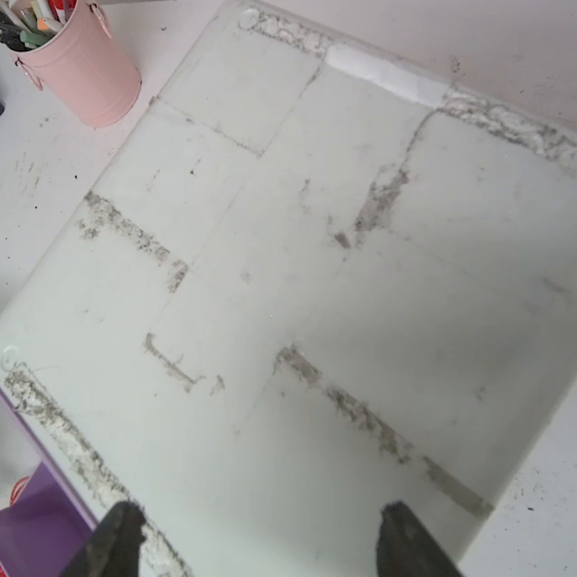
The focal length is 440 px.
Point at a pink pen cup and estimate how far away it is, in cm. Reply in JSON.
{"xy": [78, 63], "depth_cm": 45.3}
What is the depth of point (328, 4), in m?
0.48
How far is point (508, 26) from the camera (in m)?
0.41
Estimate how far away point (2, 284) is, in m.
0.50
